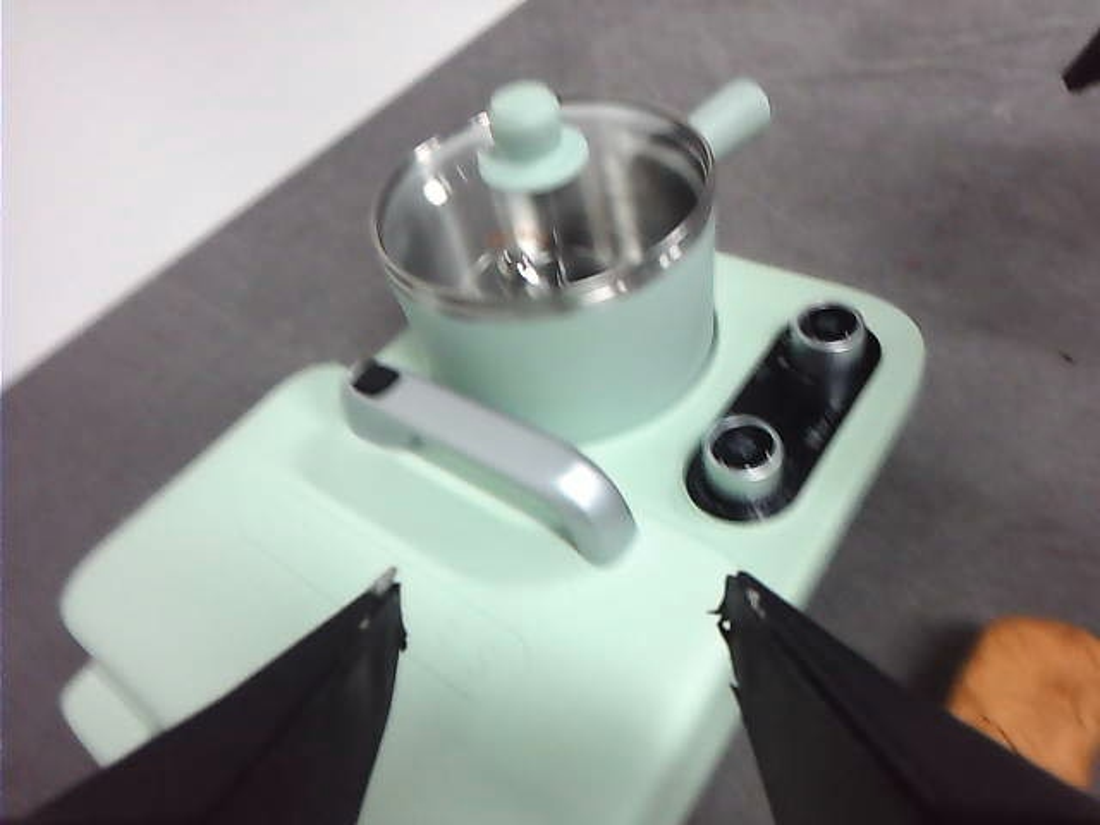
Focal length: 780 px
I'd like to know the width of the knob seen at <743, 446>. -> Side to side, the width of the knob seen at <743, 446> is about 3.2 centimetres.
What's the span of the lid seen at <552, 205> along its longest direction? -> End to end, the lid seen at <552, 205> spans about 15.4 centimetres.
Depth to the lid seen at <552, 205>, please. -> The distance from the camera to the lid seen at <552, 205> is 34.6 centimetres.
